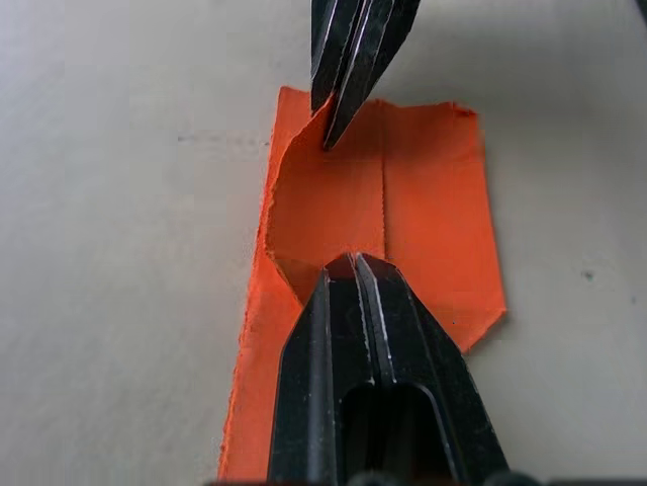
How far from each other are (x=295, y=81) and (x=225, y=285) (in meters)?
0.084

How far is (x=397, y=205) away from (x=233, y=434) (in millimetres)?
79

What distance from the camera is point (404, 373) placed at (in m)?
0.058

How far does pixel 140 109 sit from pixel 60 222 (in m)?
0.047

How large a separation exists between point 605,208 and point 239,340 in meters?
0.132

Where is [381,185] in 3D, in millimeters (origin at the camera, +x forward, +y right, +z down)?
(127, 18, -18)

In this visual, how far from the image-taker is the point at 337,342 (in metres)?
0.062

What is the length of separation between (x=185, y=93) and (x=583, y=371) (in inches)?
6.00

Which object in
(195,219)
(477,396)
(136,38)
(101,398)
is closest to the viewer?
(477,396)

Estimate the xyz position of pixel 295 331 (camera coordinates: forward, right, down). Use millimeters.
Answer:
(70, -5, 16)

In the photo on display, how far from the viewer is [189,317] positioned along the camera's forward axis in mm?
102

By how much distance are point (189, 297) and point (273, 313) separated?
0.075 ft

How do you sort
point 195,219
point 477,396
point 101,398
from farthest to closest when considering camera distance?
point 195,219 → point 101,398 → point 477,396

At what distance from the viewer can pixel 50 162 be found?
0.120 metres

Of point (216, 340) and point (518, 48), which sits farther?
point (518, 48)

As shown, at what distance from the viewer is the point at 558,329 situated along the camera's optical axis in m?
0.113

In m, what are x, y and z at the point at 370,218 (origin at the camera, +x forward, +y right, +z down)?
(0.120, 0.014, -0.007)

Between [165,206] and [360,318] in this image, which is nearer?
[360,318]

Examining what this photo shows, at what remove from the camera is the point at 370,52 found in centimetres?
11.8

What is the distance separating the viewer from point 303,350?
63 millimetres

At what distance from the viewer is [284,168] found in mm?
117

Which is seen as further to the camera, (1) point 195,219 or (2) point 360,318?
(1) point 195,219

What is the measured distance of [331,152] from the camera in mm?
131
